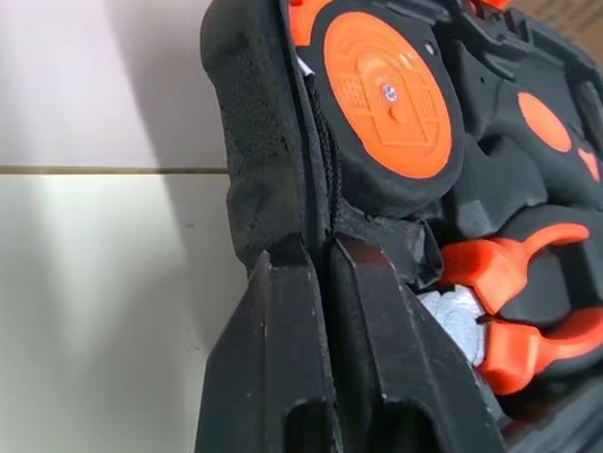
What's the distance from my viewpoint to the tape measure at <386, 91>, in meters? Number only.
0.125
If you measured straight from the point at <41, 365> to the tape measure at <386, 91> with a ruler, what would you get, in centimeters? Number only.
9.6
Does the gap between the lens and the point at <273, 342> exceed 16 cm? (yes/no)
no
